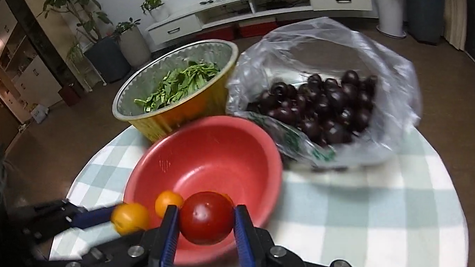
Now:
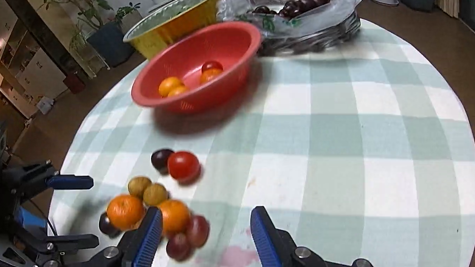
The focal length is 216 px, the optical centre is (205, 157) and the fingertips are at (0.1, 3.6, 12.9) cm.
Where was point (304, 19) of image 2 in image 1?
[340, 157]
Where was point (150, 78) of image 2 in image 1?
[145, 178]
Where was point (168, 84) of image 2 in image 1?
[165, 201]
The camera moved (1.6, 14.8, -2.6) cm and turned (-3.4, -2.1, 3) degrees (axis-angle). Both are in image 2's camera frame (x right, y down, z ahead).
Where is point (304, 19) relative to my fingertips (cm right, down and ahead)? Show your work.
In image 1: (340, 157)
Lens distortion: too large to triangulate
Depth by eye ≈ 20.1 cm
Right of the camera ≈ 11.9 cm
Down from the camera ≈ -16.5 cm
From the fingertips = (right, down, depth) - fingertips = (11.9, -16.5, 20.1) - (0.1, 3.6, 12.9) = (11.8, -20.1, 7.2) cm
Would closing now pinch that exact spot? no
